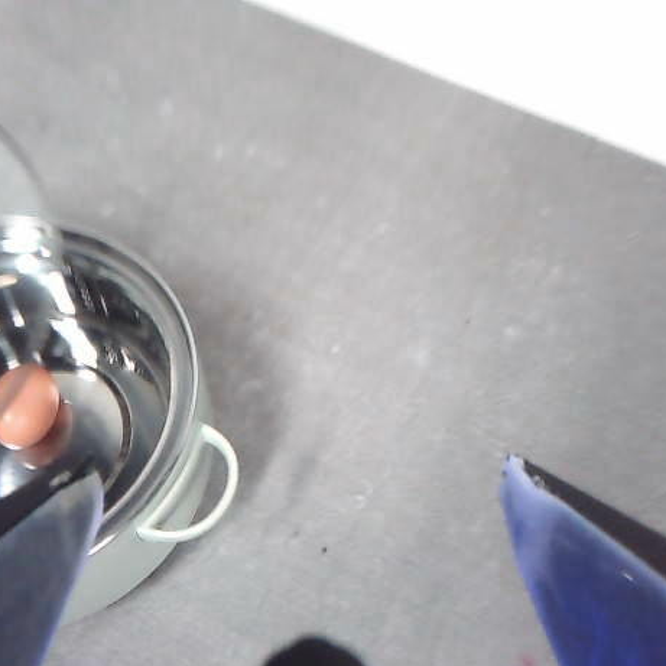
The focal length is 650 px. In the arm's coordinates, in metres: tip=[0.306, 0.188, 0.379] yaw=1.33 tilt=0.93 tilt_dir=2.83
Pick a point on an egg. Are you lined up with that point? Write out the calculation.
Egg: pixel (25, 406)
Going straight down, the gripper lands at: (239, 663)
Error right in the picture ≈ -0.149 m
Error up in the picture ≈ 0.136 m
Picture right, in the arm's axes = (cos(yaw), sin(yaw)) = (cos(1.33), sin(1.33)) = (0.238, 0.971)
Picture up, in the arm's axes = (-sin(yaw), cos(yaw)) = (-0.971, 0.238)
Move = error right × picture right + error up × picture up = -0.149 × (0.238, 0.971) + 0.136 × (-0.971, 0.238) = (-0.168, -0.112) m
Goal = tip + move = (0.306, 0.188) + (-0.168, -0.112) = (0.138, 0.076) m
Length of the move = √((-0.168)² + (-0.112)²) = 0.202 m
Lined up (within 0.02 m)? 0.202 ≥ 0.02, so no
